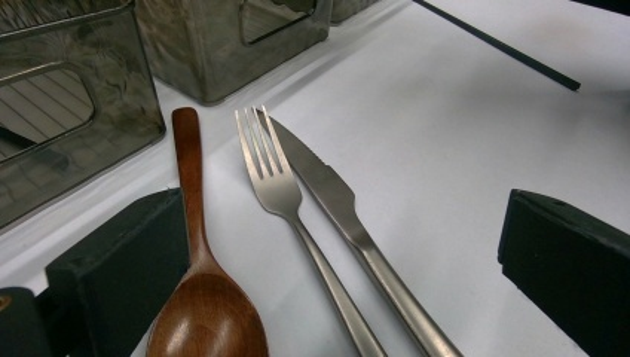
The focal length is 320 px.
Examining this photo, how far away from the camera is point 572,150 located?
230 mm

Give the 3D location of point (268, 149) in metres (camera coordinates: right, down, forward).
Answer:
(-0.028, -0.018, 0.196)

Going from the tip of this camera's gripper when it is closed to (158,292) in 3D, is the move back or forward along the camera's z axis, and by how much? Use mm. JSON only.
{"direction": "back", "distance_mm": 40}

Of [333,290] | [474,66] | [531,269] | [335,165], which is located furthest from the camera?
[474,66]

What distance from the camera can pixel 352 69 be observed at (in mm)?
271

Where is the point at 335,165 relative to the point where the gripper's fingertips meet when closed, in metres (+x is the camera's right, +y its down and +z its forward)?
(0.003, -0.015, 0.084)

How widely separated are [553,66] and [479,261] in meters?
0.258

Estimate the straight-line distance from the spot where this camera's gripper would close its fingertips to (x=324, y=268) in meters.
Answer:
0.049

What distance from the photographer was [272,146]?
0.204 metres

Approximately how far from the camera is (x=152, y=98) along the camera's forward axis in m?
0.178

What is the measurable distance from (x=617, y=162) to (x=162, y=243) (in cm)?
29.3

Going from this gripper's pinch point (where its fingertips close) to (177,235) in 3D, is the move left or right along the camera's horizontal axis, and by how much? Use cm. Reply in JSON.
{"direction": "left", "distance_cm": 4.4}

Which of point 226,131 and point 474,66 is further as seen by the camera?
point 474,66

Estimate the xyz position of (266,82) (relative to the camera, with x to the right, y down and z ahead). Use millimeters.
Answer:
(-37, -74, 247)

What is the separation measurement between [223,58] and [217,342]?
164 mm

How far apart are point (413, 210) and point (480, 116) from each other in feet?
0.383

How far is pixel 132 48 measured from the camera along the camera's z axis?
154 mm

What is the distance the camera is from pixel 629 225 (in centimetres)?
18.9

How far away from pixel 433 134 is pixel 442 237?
0.085m

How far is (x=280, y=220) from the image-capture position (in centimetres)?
16.8

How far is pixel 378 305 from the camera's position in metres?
0.144

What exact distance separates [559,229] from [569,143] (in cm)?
21.7

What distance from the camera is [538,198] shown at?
7.9cm

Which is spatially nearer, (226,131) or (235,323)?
(235,323)

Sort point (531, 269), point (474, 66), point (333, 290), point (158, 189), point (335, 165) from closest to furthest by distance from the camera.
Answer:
point (531, 269) → point (333, 290) → point (158, 189) → point (335, 165) → point (474, 66)

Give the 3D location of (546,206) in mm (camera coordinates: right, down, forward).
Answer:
(54, 6, 74)

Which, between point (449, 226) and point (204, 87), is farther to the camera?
point (204, 87)
